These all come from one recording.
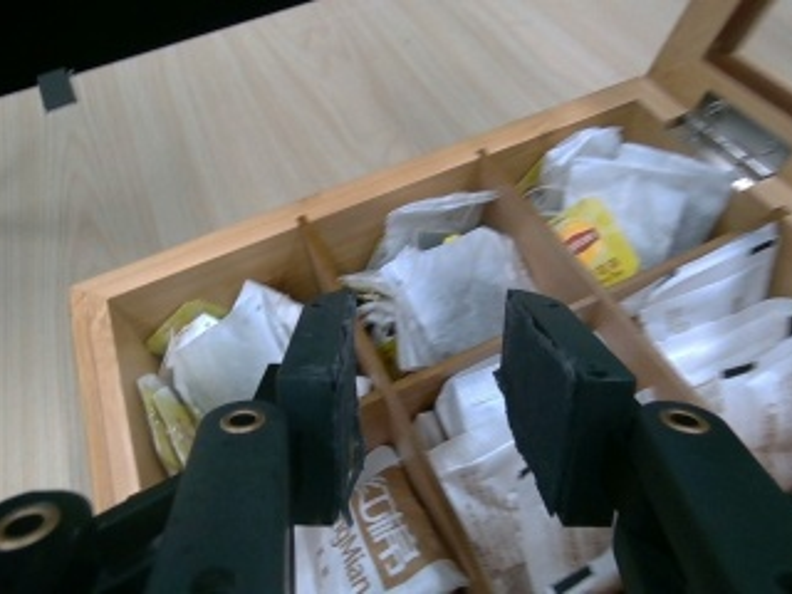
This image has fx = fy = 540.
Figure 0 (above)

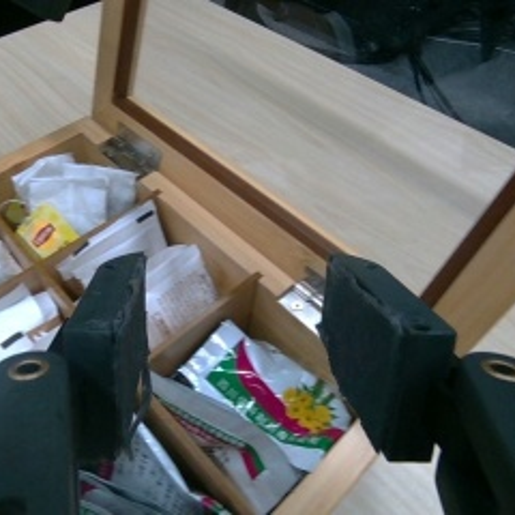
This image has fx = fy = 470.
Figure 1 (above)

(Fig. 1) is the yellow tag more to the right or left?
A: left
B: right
A
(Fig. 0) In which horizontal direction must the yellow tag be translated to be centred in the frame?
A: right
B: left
B
